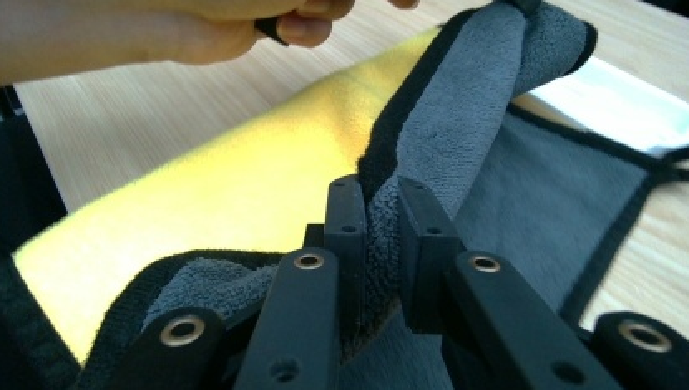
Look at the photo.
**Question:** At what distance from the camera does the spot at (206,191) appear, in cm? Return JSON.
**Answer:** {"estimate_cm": 18.4}

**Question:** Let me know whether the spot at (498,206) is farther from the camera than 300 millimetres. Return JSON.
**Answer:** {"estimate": false}

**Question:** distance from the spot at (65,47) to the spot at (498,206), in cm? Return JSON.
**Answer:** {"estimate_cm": 20.7}

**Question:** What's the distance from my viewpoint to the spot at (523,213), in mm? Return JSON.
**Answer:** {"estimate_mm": 198}

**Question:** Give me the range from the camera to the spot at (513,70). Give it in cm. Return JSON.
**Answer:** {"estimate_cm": 16.9}

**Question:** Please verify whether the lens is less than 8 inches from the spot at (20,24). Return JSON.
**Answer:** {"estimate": true}

